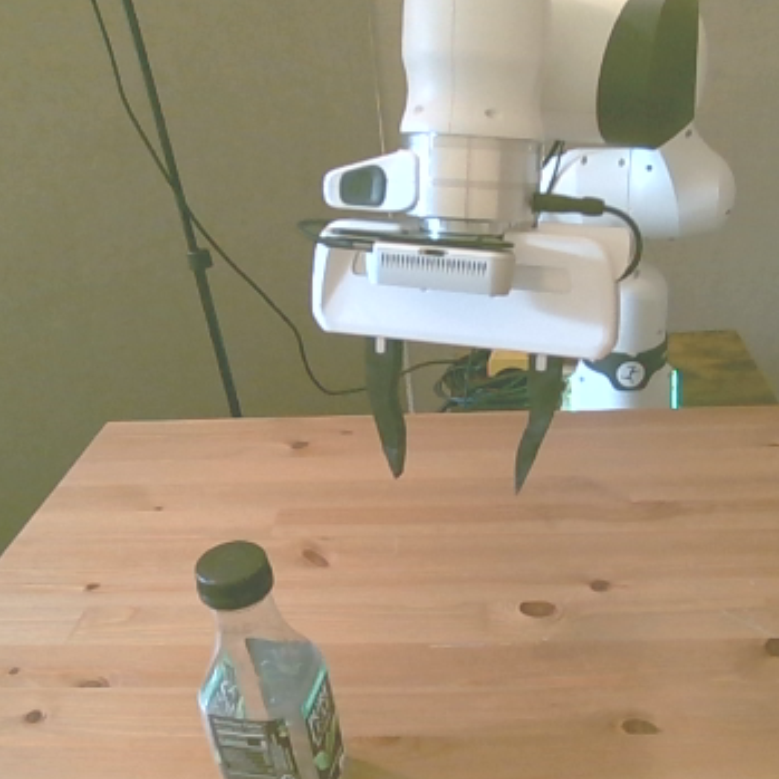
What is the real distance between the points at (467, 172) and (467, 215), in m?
0.023
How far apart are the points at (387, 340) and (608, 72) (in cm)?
21.3
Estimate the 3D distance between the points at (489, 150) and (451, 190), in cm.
3.0
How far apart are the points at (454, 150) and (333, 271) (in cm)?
11.5
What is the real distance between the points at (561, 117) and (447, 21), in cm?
11.4
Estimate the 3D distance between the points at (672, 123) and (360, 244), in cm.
21.2
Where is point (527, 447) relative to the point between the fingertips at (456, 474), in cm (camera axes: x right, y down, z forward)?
4.8, -1.7, -3.0
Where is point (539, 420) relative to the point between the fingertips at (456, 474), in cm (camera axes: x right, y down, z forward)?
5.5, -3.4, -3.7
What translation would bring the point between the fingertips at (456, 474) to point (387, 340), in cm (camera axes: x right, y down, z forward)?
-4.4, -8.7, -3.2
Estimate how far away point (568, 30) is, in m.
0.531
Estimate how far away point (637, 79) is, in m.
0.526
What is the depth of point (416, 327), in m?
0.554
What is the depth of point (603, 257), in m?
0.515
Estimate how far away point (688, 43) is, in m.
0.525
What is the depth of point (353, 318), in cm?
56.2
